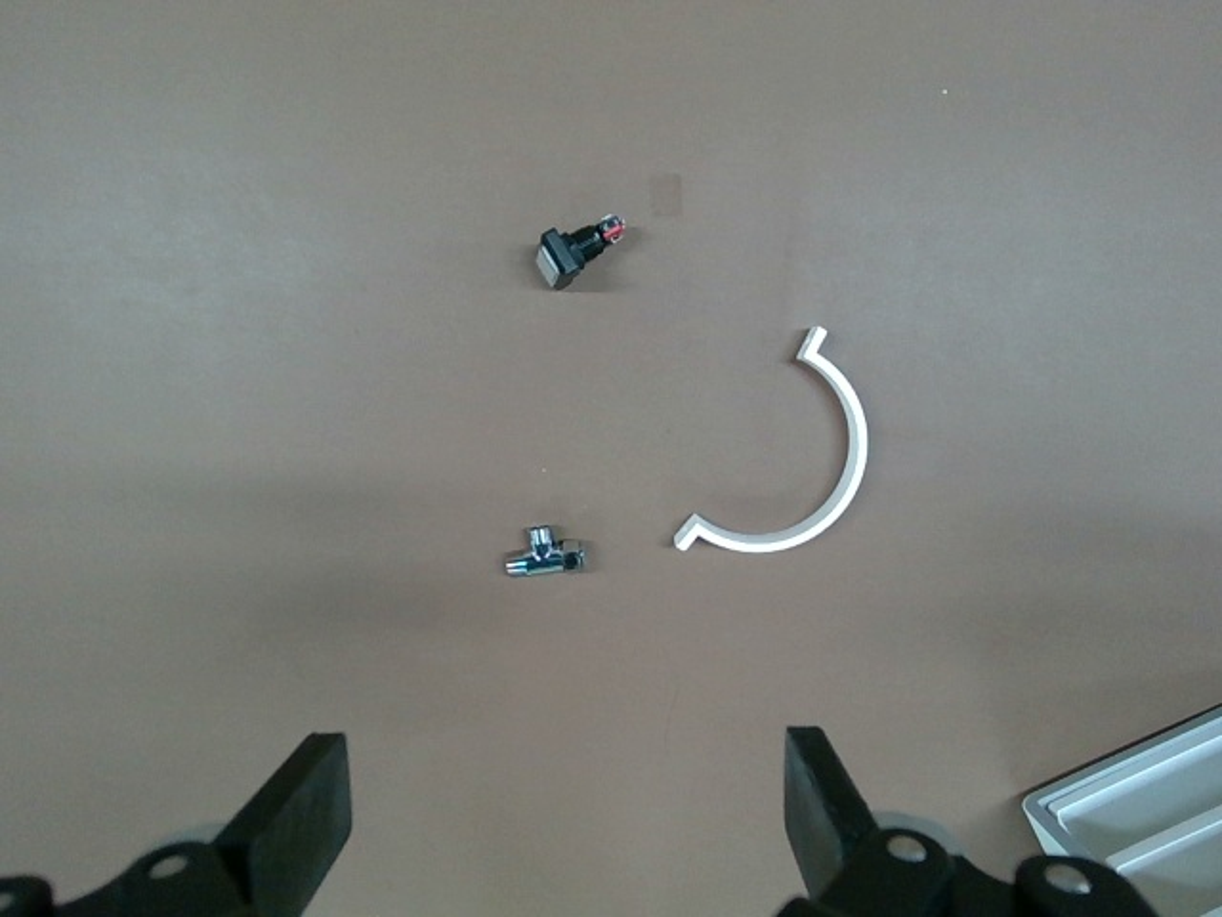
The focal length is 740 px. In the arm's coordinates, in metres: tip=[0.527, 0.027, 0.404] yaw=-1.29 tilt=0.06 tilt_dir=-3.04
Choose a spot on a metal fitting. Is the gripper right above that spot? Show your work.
Metal fitting: at (547, 558)
Spot straight below the gripper: (609, 469)
Gap right in the picture ~ -0.048 m
Gap up in the picture ~ -0.065 m
Picture right, in the arm's axes = (cos(yaw), sin(yaw)) = (cos(-1.29), sin(-1.29)) = (0.277, -0.961)
Picture up, in the arm's axes = (-sin(yaw), cos(yaw)) = (0.961, 0.277)
Move = gap right * picture right + gap up * picture up = -0.048 * (0.277, -0.961) + (-0.065) * (0.961, 0.277) = (-0.076, 0.028) m
New position = tip + move = (0.527, 0.027) + (-0.076, 0.028) = (0.451, 0.055) m
Distance to move = sqrt((-0.076)**2 + 0.028**2) = 0.081 m
Lined up (within 0.02 m)? 0.081 >= 0.02, so no
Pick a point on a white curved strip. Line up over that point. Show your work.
White curved strip: at (856, 467)
Spot straight below the gripper: (609, 469)
Gap right in the picture ~ 0.185 m
Gap up in the picture ~ 0.001 m
Picture right, in the arm's axes = (cos(yaw), sin(yaw)) = (cos(-1.29), sin(-1.29)) = (0.277, -0.961)
Picture up, in the arm's axes = (-sin(yaw), cos(yaw)) = (0.961, 0.277)
Move = gap right * picture right + gap up * picture up = 0.185 * (0.277, -0.961) + 0.001 * (0.961, 0.277) = (0.052, -0.178) m
New position = tip + move = (0.527, 0.027) + (0.052, -0.178) = (0.579, -0.151) m
Distance to move = sqrt(0.052**2 + (-0.178)**2) = 0.185 m
Lined up already (within 0.02 m)? 0.185 >= 0.02, so no
